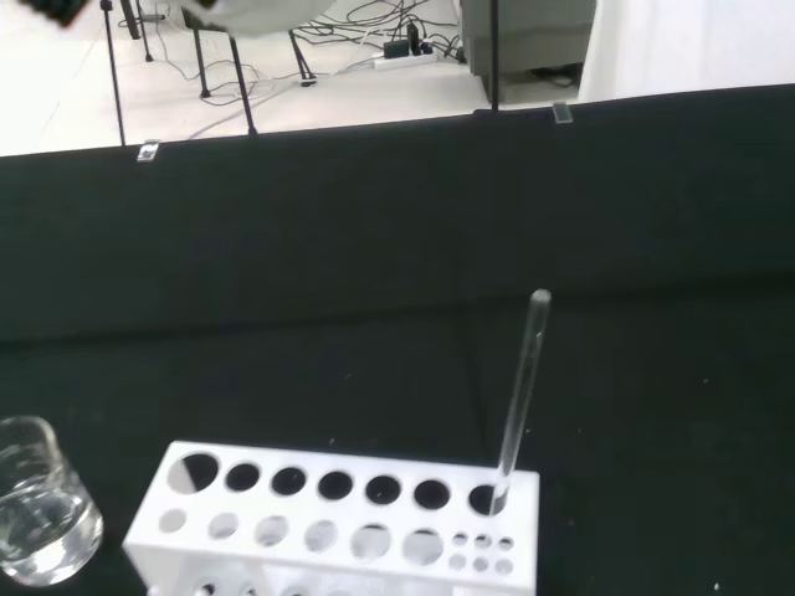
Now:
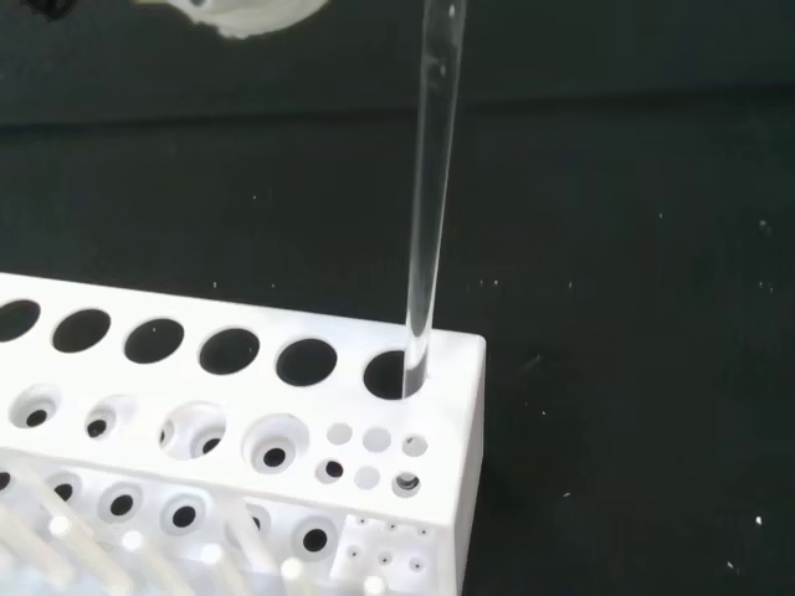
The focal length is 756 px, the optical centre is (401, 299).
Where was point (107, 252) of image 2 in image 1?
[251, 420]
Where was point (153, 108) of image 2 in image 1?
[265, 308]
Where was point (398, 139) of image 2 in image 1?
[446, 325]
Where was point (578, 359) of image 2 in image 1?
[591, 483]
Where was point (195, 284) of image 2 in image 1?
[318, 440]
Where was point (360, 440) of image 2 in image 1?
[473, 542]
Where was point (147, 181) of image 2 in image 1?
[270, 365]
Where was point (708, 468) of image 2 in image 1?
[684, 554]
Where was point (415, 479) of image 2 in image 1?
[509, 564]
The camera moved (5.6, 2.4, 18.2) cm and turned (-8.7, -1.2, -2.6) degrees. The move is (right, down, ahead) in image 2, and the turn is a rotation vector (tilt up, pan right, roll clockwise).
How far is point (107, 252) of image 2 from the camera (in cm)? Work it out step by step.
Match in image 1: (251, 420)
Lens distortion: small
Without the rotation = (251, 420) rotated by (8.7, 1.2, 2.6) degrees = (266, 298)
Parallax in x = 266 - 107 = 159 px
Pixels from centre = 266 - 401 = -135 px
Depth = (focal length * move right - pixels from centre * move ahead) / parallax = (756 * 5.6 - (-135) * 18.2) / 159 = (4233.6 - (-2457)) / 159 = 6690.6 / 159 = 42.1 cm
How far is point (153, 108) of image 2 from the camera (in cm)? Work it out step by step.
Match in image 1: (265, 308)
Lens distortion: small
Without the rotation = (265, 308) rotated by (8.7, 1.2, 2.6) degrees = (282, 187)
Parallax in x = 282 - 153 = 129 px
Pixels from centre = 282 - 401 = -119 px
Depth = (focal length * move right - pixels from centre * move ahead) / parallax = (756 * 5.6 - (-119) * 18.2) / 129 = (4233.6 - (-2165.8)) / 129 = 6399.4 / 129 = 49.6 cm
